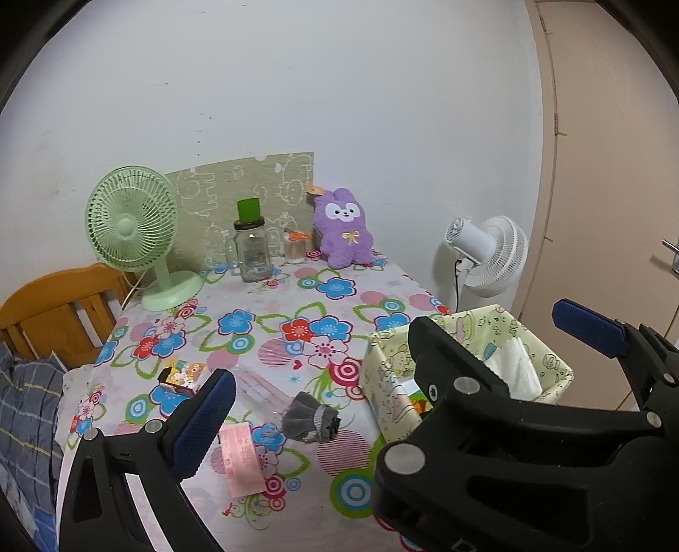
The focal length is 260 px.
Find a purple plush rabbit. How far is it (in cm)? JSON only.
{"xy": [343, 229], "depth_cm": 61.9}
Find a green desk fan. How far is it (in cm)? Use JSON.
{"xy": [131, 229], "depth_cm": 34.8}
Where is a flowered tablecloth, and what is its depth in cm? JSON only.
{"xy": [263, 322], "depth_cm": 45.2}
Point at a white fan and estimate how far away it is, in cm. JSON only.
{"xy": [487, 254], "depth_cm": 73.3}
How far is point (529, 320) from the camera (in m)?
1.11
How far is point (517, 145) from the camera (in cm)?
78.5
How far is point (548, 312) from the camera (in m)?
0.97
